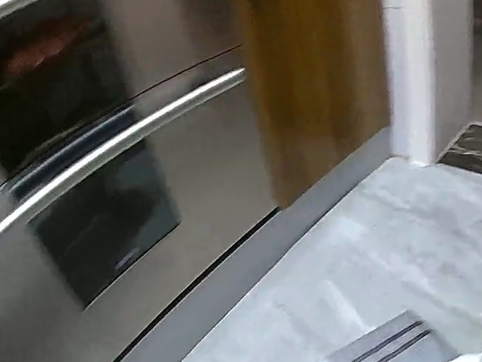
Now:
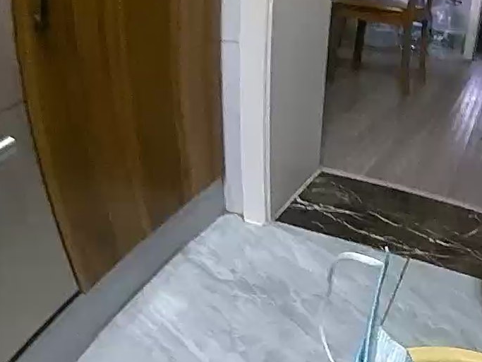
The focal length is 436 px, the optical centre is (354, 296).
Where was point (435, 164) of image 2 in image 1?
out of view
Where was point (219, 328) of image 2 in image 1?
[398, 245]
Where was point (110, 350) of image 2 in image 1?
[300, 262]
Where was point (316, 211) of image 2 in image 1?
[472, 156]
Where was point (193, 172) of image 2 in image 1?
[365, 120]
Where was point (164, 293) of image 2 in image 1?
[346, 218]
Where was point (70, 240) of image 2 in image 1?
[273, 164]
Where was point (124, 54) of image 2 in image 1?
[313, 15]
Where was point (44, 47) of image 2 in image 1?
[253, 5]
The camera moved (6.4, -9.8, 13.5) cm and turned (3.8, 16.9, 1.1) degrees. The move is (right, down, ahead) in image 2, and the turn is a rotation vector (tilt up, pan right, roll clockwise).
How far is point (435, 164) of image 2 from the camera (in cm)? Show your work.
In image 1: out of view, so can't triangulate
Depth ≈ 129.0 cm
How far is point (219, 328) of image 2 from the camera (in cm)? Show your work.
In image 1: (398, 245)
Lens distortion: too large to triangulate
Depth ≈ 71.8 cm
